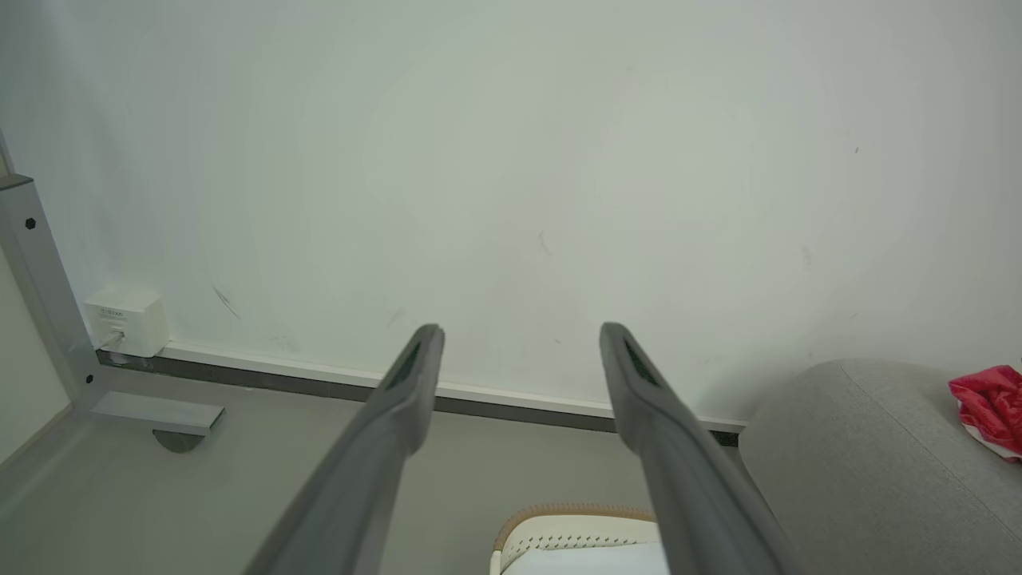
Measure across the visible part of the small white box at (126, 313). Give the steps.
Real span ≈ 10.3 cm
Edge pixels: (126, 289), (126, 354)
Apparent span = 354 - 289 = 65 px
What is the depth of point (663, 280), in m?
0.629
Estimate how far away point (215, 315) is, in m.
0.625
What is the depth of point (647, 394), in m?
0.081
